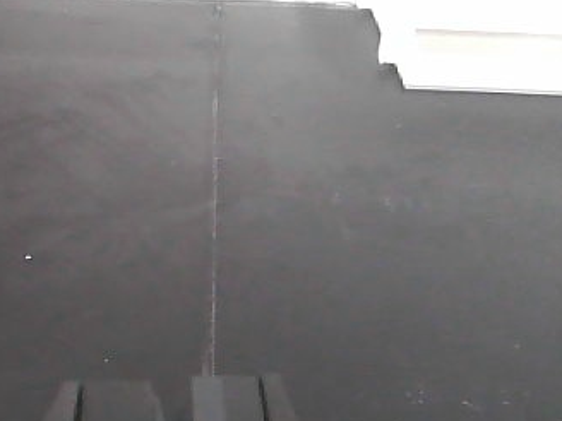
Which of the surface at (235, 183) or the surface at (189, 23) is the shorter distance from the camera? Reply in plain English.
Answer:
The surface at (235, 183) is closer.
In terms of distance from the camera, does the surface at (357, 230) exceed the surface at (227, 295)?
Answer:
yes
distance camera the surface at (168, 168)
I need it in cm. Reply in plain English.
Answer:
The surface at (168, 168) sits about 49.4 centimeters away.
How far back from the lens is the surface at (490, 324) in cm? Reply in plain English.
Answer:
The depth is 39.4 centimeters.
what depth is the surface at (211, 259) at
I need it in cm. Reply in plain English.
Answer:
About 41.5 centimeters from the camera.
